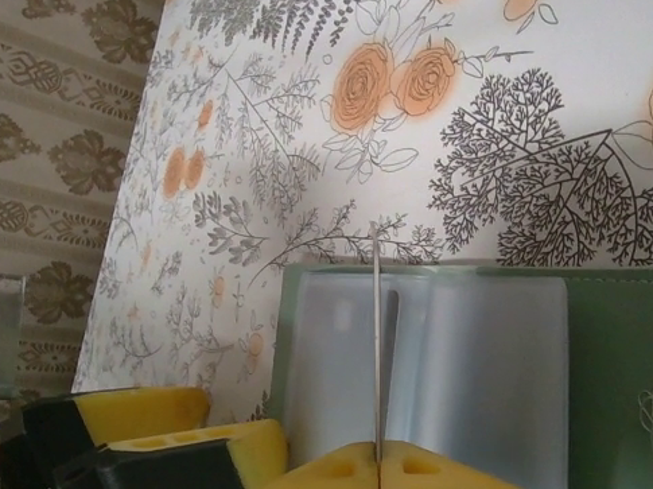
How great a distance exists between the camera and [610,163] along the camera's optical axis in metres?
0.131

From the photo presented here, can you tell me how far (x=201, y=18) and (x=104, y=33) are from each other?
19.4 cm

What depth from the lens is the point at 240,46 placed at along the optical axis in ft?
1.139

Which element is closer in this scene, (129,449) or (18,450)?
(129,449)

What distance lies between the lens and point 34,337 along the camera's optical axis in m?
0.574

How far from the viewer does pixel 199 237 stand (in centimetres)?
34.0

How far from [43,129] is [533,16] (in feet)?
1.711

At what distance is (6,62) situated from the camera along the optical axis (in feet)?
1.721

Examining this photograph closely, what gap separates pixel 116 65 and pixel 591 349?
0.574m

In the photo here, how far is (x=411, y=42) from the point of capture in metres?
0.207

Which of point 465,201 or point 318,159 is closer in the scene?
point 465,201

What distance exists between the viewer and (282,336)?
0.220 m

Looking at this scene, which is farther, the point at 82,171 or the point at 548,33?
the point at 82,171

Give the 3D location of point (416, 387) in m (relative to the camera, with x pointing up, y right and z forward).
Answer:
(-0.044, 0.028, 0.159)

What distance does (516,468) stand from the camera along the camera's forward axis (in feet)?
0.409

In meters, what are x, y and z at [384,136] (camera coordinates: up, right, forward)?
(0.042, 0.023, 0.209)

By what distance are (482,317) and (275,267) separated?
134 mm
